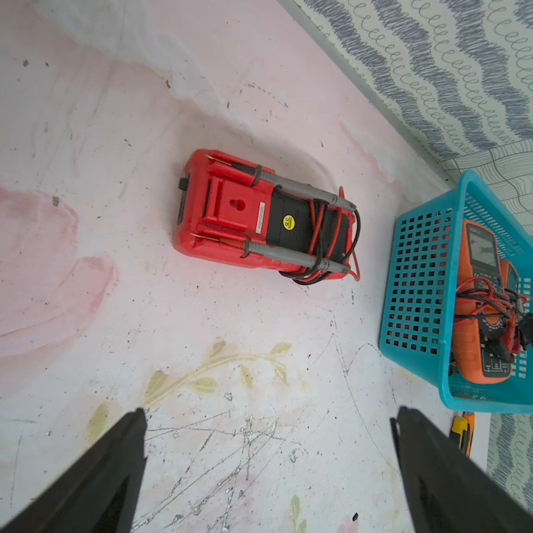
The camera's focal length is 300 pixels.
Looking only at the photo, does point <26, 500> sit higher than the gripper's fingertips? No.
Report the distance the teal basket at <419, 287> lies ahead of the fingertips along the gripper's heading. The teal basket at <419, 287>: 26.3 cm.
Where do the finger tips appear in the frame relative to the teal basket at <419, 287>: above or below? The finger tips appear below the teal basket at <419, 287> in the frame.
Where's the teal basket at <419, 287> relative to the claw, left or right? Right, as far as I can tell.
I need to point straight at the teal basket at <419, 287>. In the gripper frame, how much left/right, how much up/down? The gripper should go 18.7 cm right and 11.4 cm down.
